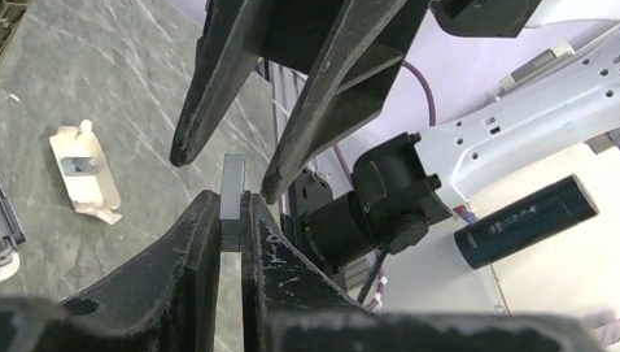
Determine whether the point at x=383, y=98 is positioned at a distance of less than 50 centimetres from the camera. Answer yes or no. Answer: yes
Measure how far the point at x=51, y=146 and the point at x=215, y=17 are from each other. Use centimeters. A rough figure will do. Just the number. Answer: 27
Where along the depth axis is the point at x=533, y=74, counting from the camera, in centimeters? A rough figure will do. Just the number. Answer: 82
